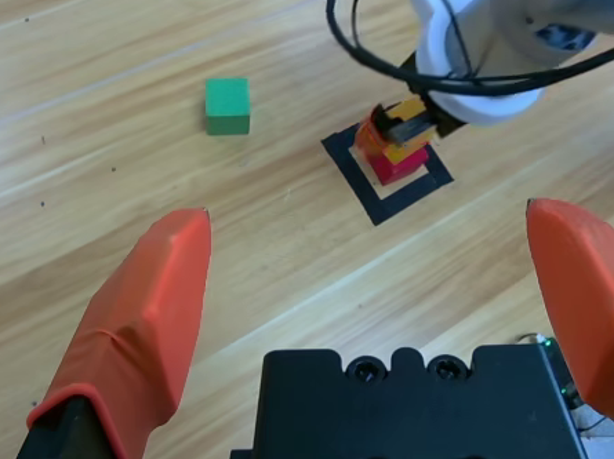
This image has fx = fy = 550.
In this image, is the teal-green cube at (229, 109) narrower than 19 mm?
no
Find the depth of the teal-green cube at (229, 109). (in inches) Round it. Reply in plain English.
Measured from the camera, the teal-green cube at (229, 109) is 20 in away.
